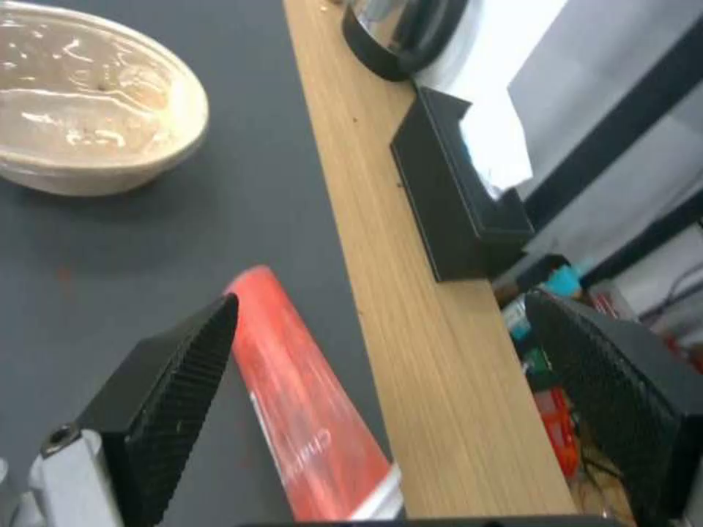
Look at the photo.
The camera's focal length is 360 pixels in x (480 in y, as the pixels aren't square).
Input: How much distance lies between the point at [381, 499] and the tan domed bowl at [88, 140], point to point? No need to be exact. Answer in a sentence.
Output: They're about 0.36 metres apart.
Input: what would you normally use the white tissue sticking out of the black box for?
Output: it's normally used for wiping up small messes or blowing your nose.
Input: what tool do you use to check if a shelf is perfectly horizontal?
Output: a spirit level
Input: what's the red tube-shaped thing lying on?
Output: the dark grey surface
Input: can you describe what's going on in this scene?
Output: a gripper with two black textured fingers is over a table that's part dark grey and part light wood. a shiny beige bowl-shaped item and a red tapered tube are on the grey part, while a black box with white tissue sits on the wood. there's some colorful clutter off to the right past the table edge.
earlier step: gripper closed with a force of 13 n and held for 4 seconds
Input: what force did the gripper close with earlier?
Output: 13 n
